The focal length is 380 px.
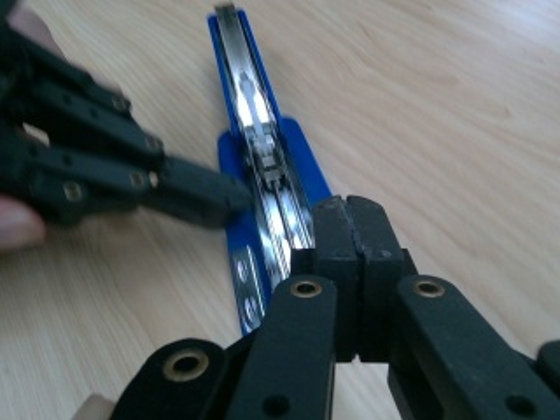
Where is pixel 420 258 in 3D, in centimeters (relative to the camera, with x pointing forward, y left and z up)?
(17.5, -6.7, -2.3)

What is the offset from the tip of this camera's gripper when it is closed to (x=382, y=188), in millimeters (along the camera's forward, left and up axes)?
(90, -36, 18)

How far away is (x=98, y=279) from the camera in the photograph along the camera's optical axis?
19.1 cm

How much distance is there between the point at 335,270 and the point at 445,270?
0.117 m

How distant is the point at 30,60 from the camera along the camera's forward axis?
148 millimetres

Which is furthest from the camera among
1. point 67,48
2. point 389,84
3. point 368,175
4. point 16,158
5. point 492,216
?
point 67,48

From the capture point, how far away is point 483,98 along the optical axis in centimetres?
23.1

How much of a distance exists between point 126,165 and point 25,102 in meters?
0.040

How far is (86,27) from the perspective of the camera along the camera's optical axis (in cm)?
33.0

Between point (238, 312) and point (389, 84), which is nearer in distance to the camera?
point (238, 312)

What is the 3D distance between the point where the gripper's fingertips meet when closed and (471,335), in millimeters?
58

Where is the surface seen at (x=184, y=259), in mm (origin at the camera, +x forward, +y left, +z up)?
(191, 46, -24)

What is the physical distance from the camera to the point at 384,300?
74 mm

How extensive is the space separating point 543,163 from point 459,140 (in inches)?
1.82

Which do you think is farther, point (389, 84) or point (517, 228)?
point (389, 84)

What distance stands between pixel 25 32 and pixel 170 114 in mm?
99

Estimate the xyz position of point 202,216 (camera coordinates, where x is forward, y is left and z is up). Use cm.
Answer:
(16.7, 3.3, -0.3)

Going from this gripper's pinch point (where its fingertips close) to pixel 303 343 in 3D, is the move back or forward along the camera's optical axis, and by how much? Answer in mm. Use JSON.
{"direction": "back", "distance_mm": 56}

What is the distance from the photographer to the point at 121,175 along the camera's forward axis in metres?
0.147

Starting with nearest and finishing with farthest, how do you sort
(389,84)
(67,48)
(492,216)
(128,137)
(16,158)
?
(16,158), (128,137), (492,216), (389,84), (67,48)

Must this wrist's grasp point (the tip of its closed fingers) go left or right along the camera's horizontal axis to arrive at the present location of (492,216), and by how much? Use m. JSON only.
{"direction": "right", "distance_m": 0.088}

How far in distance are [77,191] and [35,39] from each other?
7.2 cm

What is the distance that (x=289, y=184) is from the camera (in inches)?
6.89

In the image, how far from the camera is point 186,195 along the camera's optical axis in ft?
0.520

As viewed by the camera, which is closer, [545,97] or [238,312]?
[238,312]

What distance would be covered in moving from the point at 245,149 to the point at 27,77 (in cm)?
9.0

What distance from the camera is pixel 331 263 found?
0.075 m
